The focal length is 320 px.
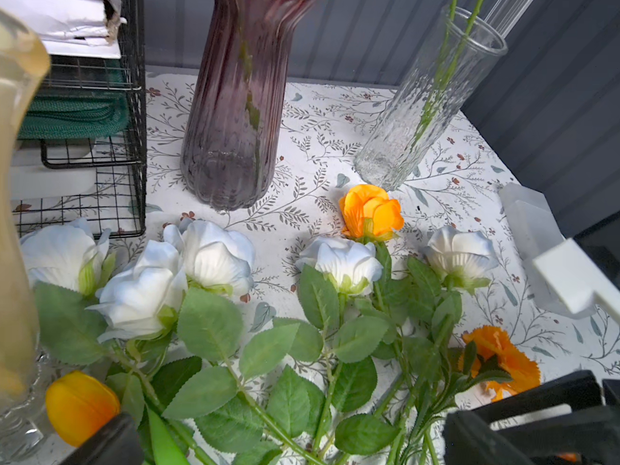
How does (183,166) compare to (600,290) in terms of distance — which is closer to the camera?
(600,290)

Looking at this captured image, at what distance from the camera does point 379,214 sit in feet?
1.182

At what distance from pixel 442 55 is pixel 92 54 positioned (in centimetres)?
31.9

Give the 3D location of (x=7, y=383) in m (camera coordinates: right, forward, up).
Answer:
(-0.148, 0.143, -0.069)

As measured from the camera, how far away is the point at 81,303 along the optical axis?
213 mm

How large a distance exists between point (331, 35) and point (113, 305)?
1.743ft

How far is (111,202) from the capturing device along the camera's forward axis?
0.999 ft

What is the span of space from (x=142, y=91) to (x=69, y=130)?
0.070 metres

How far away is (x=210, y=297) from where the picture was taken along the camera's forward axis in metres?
0.201

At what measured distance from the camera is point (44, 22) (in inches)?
6.82

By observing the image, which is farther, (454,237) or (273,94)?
(454,237)

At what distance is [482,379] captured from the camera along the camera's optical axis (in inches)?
11.84

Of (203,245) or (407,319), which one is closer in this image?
(203,245)

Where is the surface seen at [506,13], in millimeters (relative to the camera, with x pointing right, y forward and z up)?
(366, 642, 382)

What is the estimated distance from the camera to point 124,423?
0.270 feet

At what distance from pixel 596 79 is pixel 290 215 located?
564mm

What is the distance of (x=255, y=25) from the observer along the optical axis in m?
0.226

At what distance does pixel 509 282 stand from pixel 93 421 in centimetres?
49.5

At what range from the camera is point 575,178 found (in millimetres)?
598

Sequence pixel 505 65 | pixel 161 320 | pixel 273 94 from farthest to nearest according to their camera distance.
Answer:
pixel 505 65 > pixel 273 94 > pixel 161 320

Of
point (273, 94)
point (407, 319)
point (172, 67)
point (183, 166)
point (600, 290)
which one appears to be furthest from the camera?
point (172, 67)

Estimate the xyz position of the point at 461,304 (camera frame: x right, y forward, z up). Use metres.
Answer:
(0.178, 0.388, -0.081)

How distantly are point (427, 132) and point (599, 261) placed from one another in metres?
0.271
